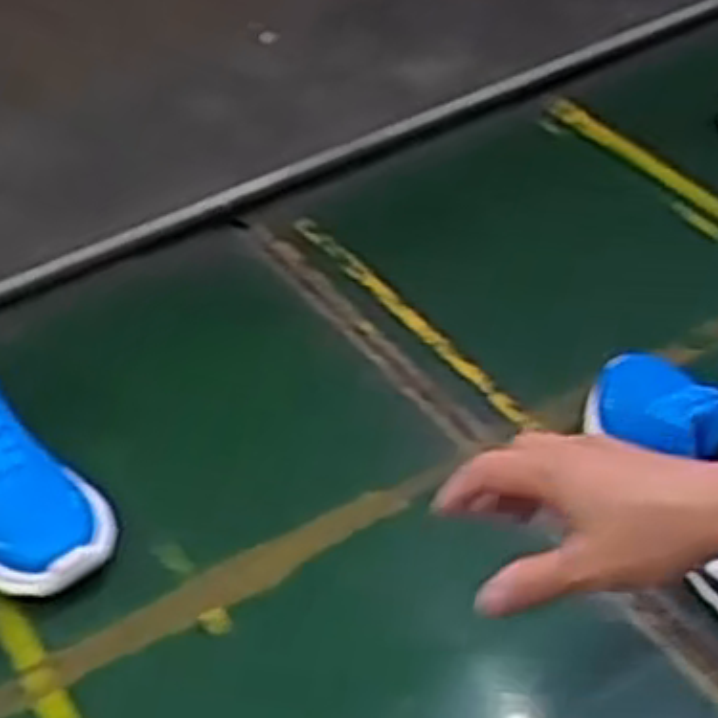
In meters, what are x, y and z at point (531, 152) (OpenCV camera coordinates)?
(0.161, -0.193, 1.288)

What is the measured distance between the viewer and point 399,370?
1.055 meters

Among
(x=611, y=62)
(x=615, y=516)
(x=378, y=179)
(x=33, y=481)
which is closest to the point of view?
(x=615, y=516)

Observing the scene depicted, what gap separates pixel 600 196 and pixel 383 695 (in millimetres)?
558

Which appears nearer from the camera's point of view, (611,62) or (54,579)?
(54,579)

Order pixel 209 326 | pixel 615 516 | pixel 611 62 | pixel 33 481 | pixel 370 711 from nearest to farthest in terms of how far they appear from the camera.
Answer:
pixel 615 516 → pixel 370 711 → pixel 33 481 → pixel 209 326 → pixel 611 62

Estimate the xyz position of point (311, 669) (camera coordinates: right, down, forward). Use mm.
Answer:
(-30, 192, 850)

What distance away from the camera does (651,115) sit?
1.473 meters

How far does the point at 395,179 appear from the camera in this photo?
4.161 feet

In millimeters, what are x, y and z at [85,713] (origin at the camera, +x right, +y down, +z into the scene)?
(-166, 215, 834)

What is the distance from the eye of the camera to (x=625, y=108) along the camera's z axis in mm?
1462

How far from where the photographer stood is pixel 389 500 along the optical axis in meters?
0.961

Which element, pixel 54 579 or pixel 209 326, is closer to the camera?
pixel 54 579

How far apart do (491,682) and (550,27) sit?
2.813 ft

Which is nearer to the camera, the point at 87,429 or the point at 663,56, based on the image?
the point at 87,429

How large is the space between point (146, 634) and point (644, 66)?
85.6cm

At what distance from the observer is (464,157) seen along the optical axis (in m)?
1.283

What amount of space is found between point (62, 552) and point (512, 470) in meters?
0.416

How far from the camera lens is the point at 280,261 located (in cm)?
118.8

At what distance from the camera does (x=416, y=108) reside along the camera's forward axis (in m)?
1.341

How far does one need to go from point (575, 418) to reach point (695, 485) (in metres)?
0.482

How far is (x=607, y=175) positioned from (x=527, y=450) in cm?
70.0

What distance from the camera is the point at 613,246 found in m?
1.177
